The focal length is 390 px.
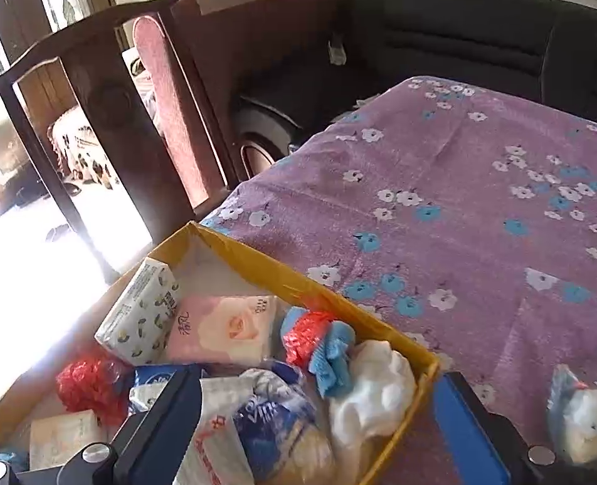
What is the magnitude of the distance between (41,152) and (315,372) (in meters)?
0.668

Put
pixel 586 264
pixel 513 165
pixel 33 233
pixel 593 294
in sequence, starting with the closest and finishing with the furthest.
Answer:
pixel 593 294 < pixel 586 264 < pixel 513 165 < pixel 33 233

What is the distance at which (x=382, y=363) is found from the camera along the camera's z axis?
0.215 metres

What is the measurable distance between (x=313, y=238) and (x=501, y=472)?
0.293 metres

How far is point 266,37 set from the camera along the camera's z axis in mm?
1307

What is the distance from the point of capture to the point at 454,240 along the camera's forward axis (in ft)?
1.044

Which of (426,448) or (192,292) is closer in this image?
(426,448)

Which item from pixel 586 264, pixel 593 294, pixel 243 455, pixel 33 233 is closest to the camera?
pixel 243 455

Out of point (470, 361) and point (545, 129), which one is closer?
point (470, 361)

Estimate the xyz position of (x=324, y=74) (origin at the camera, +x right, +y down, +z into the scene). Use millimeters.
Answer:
(92, -638, 1358)

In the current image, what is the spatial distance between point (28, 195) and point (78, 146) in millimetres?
744

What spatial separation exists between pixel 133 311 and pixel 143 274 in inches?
1.24

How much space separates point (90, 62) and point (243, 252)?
1.980 ft

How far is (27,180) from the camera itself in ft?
7.739

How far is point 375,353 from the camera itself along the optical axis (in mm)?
224

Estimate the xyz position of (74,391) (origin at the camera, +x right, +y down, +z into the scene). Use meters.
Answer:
(-0.163, 0.103, 0.228)

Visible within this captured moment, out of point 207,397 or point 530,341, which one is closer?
point 207,397

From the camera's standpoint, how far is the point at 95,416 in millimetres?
225

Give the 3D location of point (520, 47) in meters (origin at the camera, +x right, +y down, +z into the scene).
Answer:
(0.754, -0.699, 1.051)

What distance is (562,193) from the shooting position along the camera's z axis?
13.82 inches

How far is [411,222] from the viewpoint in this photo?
0.348 meters

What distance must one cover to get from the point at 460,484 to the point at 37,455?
0.292m

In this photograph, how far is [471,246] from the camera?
1.029 ft
